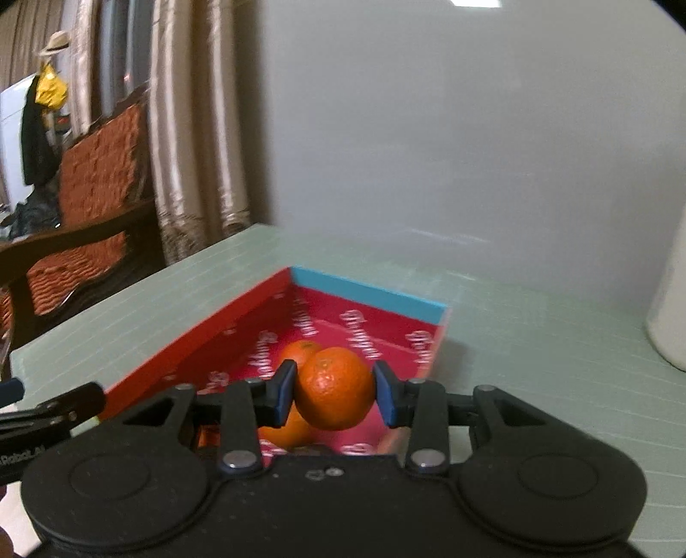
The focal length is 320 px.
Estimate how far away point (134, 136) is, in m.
0.629
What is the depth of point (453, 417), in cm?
8.4
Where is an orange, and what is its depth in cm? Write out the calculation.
Pixel: (334, 390)
Opposite edges: (305, 419), (363, 361)
Apparent size = √((363 − 305)² + (419 − 361)²) = 82 px
Actual size ≈ 3.2 cm
Depth = focal length × actual size / apparent size = 320 × 3.2 / 82 = 12.5 cm
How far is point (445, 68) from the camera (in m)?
0.354
